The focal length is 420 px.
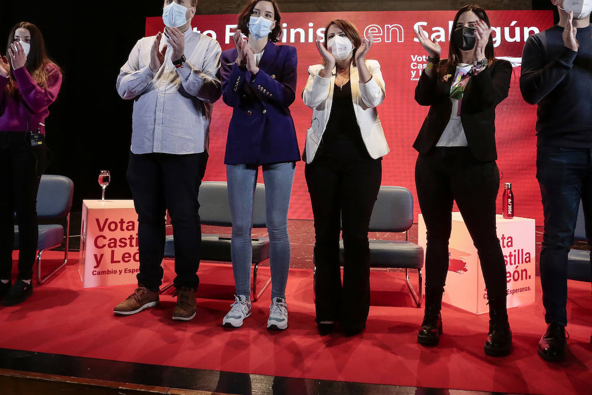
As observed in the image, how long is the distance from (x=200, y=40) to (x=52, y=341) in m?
1.63

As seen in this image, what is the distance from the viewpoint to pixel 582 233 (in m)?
2.67

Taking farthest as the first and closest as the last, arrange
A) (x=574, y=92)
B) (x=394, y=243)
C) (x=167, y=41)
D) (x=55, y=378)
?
(x=394, y=243)
(x=167, y=41)
(x=574, y=92)
(x=55, y=378)

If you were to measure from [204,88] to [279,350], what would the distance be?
1330 mm

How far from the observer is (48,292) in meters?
2.83

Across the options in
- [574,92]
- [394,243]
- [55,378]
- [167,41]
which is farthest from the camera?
[394,243]

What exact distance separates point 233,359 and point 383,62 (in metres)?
5.27

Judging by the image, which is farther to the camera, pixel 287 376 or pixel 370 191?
pixel 370 191

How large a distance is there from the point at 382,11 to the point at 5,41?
16.2ft

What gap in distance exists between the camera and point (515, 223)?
2.59m

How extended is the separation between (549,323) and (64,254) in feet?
13.2

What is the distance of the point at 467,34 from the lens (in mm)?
1826

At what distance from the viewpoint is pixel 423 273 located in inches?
139

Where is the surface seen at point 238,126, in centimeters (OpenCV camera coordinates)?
(-29, -36, 214)

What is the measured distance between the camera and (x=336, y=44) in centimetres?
194

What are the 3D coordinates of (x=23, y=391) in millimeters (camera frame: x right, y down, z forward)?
(-921, 653, 1512)

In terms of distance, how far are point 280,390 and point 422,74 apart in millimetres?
1460

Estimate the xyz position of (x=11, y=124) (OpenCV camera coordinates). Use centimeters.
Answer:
(-165, -43, 250)

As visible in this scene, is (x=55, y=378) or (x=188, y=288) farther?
(x=188, y=288)

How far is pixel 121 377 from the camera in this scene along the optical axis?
155cm

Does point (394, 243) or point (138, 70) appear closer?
point (138, 70)

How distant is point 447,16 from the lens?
5.93 meters

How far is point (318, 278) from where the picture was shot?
2090mm
